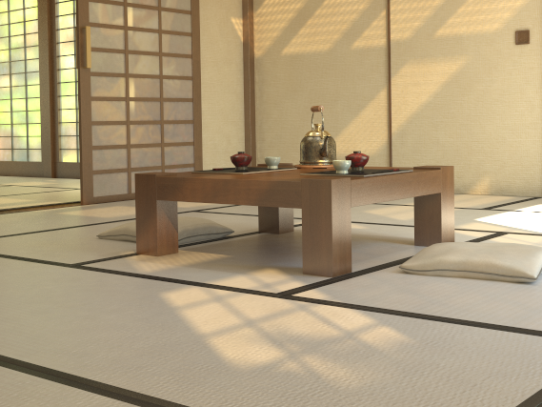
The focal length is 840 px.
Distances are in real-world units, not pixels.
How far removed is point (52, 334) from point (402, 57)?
5.04m

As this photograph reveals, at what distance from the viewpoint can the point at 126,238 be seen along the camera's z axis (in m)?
4.05

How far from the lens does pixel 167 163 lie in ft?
22.1

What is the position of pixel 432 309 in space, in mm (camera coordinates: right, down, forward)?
(470, 307, 2541)

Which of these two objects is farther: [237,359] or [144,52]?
[144,52]

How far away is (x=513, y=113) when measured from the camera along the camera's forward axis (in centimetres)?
629

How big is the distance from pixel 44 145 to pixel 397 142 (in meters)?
4.45

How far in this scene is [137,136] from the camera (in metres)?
6.46

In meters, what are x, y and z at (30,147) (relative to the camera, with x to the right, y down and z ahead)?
(-2.83, -0.66, 9.74)

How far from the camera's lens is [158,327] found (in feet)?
7.63

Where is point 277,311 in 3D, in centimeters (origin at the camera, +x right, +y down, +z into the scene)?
(2, 32, 252)

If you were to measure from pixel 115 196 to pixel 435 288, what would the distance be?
12.6 ft

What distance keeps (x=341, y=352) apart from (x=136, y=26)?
481cm

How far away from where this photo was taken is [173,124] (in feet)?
22.2

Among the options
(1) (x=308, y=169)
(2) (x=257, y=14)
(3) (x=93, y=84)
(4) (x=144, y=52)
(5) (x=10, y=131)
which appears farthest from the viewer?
(5) (x=10, y=131)

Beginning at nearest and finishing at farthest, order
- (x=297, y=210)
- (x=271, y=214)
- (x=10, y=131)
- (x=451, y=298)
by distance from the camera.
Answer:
(x=451, y=298), (x=271, y=214), (x=297, y=210), (x=10, y=131)

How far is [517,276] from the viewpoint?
2924 millimetres

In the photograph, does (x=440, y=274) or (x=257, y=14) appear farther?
(x=257, y=14)

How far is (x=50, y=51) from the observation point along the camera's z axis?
933 centimetres

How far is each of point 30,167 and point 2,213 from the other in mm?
4334

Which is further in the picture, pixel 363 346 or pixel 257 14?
pixel 257 14

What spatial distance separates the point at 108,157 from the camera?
245 inches

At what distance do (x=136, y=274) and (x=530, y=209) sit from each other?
303cm
